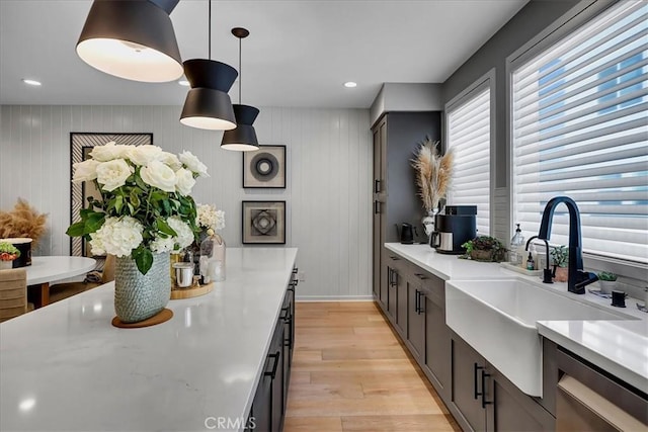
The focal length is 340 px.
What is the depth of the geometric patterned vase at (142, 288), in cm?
106.7
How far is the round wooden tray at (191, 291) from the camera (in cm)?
142.2
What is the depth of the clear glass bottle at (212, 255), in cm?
174.0
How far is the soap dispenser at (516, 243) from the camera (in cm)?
219.1
